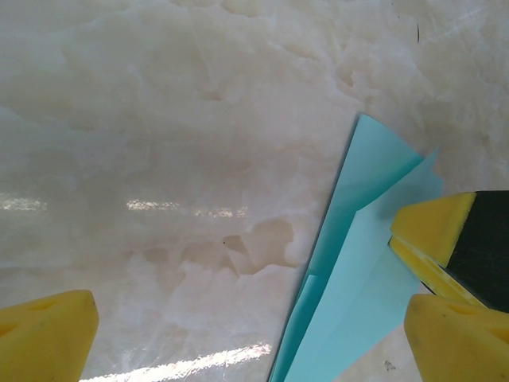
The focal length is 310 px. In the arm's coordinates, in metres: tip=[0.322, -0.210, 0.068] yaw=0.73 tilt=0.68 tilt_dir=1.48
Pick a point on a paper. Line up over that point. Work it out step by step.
Paper: at (378, 159)
Spot straight below the gripper: (189, 268)
Error right in the image ≈ 0.122 m
Error up in the image ≈ 0.055 m
Image right, in the arm's axes = (cos(yaw), sin(yaw)) = (cos(0.73), sin(0.73)) = (0.745, 0.667)
Image up, in the arm's axes = (-sin(yaw), cos(yaw)) = (-0.667, 0.745)
Move = error right × image right + error up × image up = 0.122 × (0.745, 0.667) + 0.055 × (-0.667, 0.745) = (0.054, 0.122) m
Goal = tip + move = (0.322, -0.210) + (0.054, 0.122) = (0.376, -0.088) m
Distance to move = √(0.054² + 0.122²) = 0.133 m
Already lined up (within 0.02 m)? 0.133 ≥ 0.02, so no
